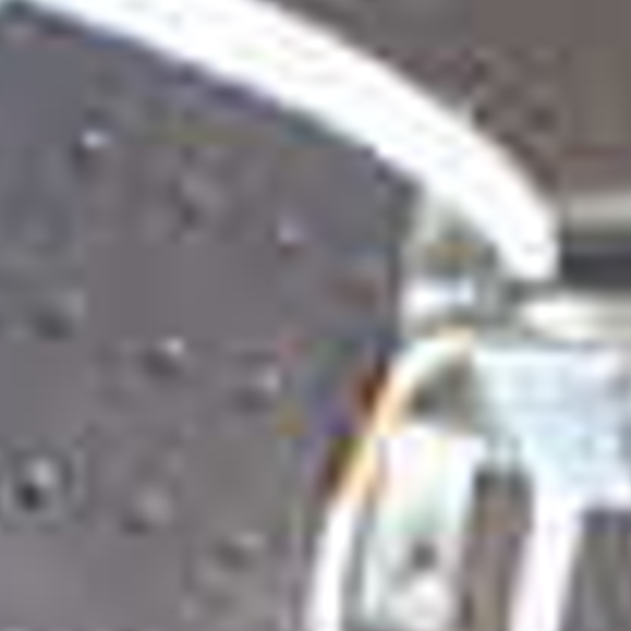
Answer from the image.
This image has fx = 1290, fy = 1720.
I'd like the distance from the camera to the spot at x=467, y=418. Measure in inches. 12.3 in
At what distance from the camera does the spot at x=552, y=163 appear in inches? 13.5 in
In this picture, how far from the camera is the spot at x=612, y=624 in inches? 14.1 in
